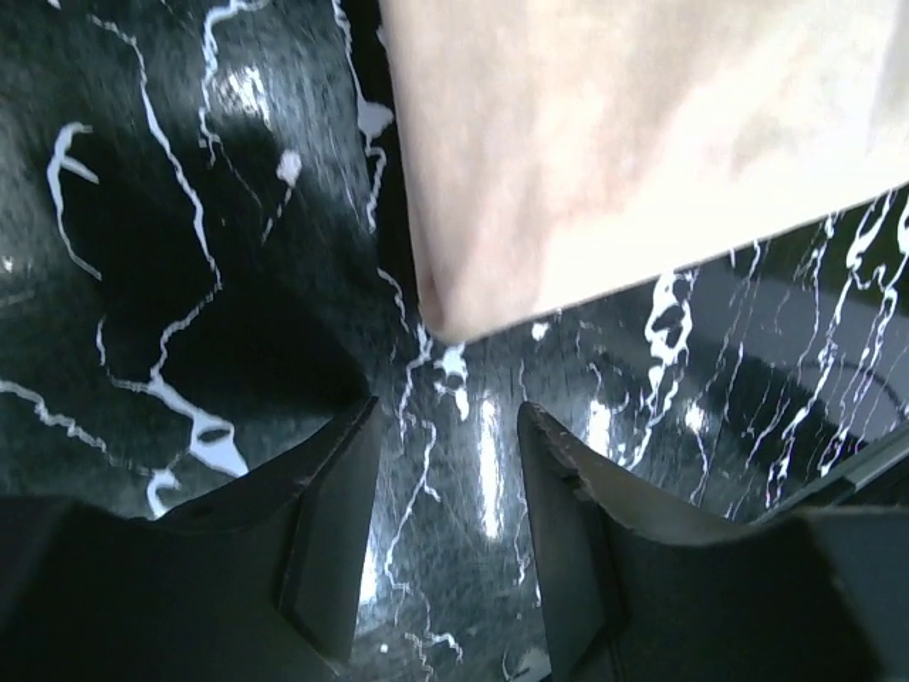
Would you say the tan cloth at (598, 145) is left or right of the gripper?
From what I can see, right.

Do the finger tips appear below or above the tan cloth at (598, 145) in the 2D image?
The finger tips appear below the tan cloth at (598, 145) in the 2D image.

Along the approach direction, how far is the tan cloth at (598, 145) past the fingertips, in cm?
Still 3.8cm.

